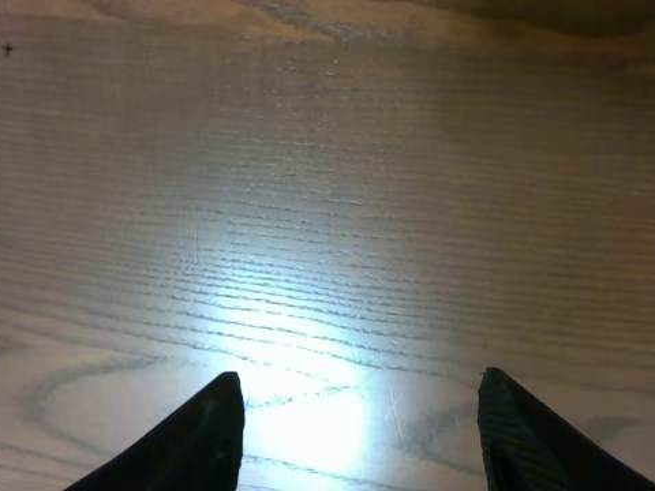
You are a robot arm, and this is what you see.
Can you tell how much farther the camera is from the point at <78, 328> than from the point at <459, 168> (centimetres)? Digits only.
4.9

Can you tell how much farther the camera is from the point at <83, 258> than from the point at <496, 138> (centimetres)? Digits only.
4.3

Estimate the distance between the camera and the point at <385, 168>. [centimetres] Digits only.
22.1

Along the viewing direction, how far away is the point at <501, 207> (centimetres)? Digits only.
21.8

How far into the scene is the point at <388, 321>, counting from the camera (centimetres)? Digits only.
24.0

